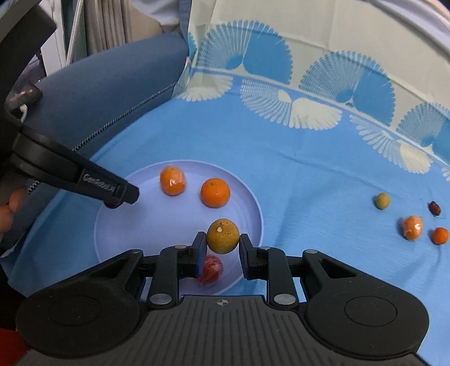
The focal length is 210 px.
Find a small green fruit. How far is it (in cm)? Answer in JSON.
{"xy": [382, 200], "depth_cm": 26.6}
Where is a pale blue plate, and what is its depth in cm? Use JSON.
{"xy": [121, 225], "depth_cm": 23.8}
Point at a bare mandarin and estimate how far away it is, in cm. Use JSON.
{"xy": [215, 193], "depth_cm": 25.7}
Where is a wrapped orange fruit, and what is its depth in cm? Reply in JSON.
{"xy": [173, 180], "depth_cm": 26.5}
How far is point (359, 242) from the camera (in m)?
0.23
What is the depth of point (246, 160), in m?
0.34
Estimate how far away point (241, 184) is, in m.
0.27
